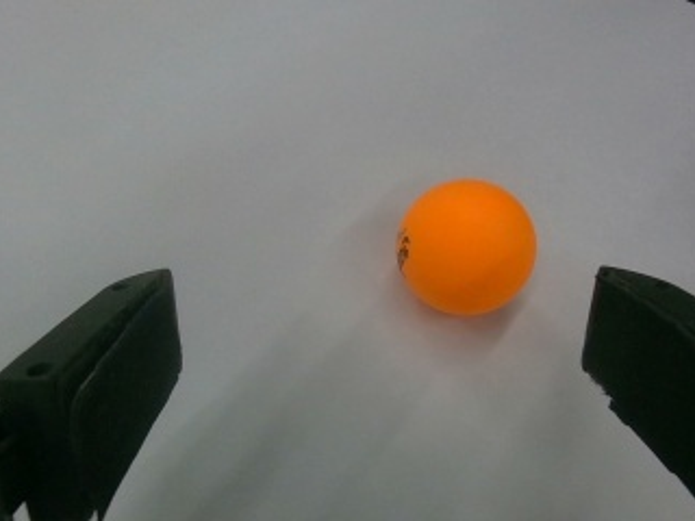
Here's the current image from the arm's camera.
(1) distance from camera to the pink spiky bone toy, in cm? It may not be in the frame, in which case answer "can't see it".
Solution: can't see it
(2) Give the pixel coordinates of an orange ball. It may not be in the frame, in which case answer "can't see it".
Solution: (468, 248)
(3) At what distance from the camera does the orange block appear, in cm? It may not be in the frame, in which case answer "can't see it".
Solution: can't see it
